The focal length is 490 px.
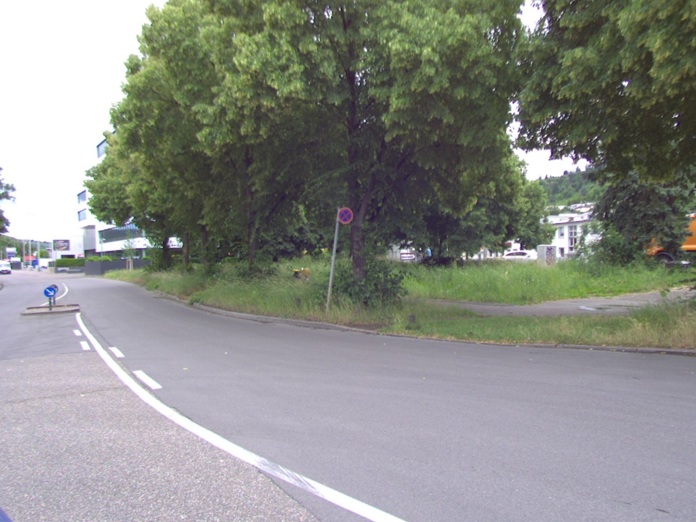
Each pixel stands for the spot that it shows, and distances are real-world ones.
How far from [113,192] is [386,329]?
2807 centimetres

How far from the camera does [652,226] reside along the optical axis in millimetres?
23030

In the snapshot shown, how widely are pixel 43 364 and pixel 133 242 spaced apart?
53794 mm

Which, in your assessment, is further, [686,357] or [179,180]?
[179,180]

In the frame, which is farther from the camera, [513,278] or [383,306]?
[513,278]

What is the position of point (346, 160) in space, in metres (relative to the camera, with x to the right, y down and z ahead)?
(-0.04, -2.78, 13.98)

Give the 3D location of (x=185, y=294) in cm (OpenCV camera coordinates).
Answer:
(-848, 169, 2622)

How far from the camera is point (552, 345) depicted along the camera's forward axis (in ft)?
29.1

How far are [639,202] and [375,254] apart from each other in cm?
1579

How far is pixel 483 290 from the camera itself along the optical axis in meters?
19.4

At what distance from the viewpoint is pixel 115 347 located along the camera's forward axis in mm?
10395

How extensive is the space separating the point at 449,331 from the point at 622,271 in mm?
14812

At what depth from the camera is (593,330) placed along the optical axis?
9.49 m

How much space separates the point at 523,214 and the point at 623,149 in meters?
17.3

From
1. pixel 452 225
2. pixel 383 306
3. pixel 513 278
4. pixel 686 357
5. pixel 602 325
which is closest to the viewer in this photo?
pixel 686 357

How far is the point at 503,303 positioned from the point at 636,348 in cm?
859

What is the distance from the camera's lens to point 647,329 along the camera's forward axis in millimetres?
8550

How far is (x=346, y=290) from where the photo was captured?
14347 mm

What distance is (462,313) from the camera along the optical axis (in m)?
14.1

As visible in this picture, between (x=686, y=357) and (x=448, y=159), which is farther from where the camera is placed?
(x=448, y=159)

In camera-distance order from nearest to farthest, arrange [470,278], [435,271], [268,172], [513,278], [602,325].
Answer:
[602,325] → [268,172] → [513,278] → [470,278] → [435,271]

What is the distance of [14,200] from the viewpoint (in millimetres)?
55110

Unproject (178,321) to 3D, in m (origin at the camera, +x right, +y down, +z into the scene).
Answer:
(-5.62, 1.95, 16.70)
